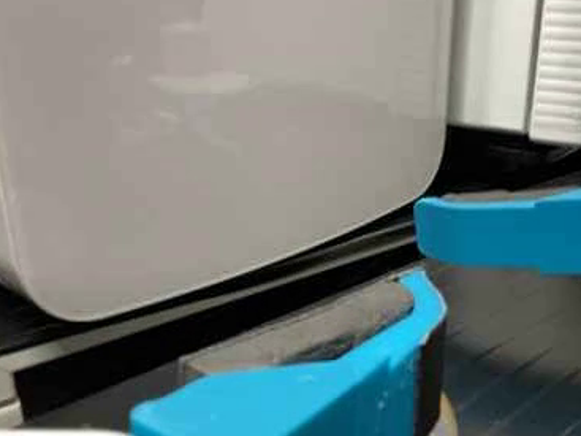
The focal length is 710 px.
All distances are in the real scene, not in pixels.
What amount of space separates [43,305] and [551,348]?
194 mm

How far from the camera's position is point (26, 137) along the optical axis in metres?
0.248

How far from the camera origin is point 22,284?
26.2cm

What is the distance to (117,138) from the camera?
0.890 ft

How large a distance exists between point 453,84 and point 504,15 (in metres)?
0.051

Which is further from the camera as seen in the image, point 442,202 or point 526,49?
point 526,49

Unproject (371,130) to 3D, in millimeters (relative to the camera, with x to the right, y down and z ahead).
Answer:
(42, -45, 368)

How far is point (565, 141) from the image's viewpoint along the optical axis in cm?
40.9

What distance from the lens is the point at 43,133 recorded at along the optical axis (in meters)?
0.251

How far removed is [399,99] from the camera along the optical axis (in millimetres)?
377

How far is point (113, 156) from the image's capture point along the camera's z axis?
272 millimetres

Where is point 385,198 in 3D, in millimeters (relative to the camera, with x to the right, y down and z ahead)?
(53, -11, 393)

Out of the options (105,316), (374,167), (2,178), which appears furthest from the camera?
(374,167)

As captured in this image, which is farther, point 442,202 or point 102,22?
point 442,202

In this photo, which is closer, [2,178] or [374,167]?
[2,178]

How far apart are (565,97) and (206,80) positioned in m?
0.222

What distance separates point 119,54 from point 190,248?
8.8 cm

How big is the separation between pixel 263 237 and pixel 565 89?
0.199m

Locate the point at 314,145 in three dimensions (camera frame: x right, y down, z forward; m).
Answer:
(0.011, -0.035, 0.342)

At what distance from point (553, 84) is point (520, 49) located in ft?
0.091

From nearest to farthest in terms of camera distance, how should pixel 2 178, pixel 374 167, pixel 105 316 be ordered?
pixel 2 178 < pixel 105 316 < pixel 374 167

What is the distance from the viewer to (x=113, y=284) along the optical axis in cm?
28.7

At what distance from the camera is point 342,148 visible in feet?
1.169
